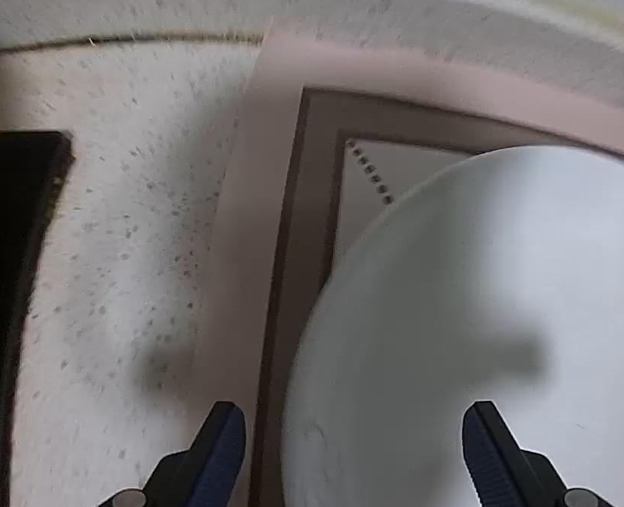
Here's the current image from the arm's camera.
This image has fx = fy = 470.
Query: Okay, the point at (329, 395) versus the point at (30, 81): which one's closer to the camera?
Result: The point at (329, 395).
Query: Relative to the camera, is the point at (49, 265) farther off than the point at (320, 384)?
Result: Yes.
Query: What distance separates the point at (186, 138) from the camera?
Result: Around 0.200 m.
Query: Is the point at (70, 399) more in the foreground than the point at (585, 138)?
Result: Yes.
